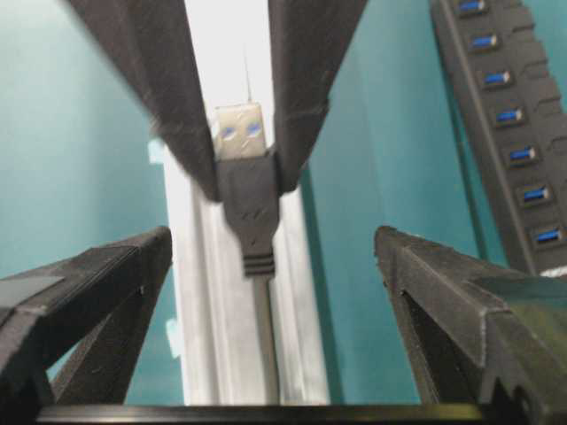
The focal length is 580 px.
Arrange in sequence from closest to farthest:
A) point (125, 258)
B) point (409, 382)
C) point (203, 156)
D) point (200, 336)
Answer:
point (125, 258), point (203, 156), point (200, 336), point (409, 382)

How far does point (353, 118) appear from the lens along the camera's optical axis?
29.7 centimetres

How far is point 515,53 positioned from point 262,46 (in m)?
0.129

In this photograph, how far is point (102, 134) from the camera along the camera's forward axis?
0.288m

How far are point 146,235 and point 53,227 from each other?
0.153 m

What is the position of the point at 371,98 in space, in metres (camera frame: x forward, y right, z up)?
(0.301, 0.047, 0.065)

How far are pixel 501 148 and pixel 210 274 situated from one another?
15.3 cm

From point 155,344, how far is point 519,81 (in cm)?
22.0

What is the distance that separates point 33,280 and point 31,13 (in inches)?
9.60

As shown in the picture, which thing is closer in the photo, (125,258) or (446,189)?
(125,258)

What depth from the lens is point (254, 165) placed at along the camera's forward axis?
15.3 cm

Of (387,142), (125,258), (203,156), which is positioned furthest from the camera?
(387,142)

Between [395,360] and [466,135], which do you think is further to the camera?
[466,135]

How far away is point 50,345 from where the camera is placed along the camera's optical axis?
3.73 inches

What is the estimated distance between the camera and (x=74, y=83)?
29.4cm

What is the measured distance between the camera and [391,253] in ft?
0.474

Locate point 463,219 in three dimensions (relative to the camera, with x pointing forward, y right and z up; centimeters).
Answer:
(28.8, 9.1, 0.2)

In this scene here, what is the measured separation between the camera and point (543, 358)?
0.256ft

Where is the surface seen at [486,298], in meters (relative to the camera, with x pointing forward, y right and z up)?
(0.095, 0.034, -0.013)

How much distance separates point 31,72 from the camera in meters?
0.294

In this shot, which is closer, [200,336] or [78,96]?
[200,336]

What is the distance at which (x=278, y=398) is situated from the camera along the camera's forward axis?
0.769 ft

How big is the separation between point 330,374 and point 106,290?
0.561 ft
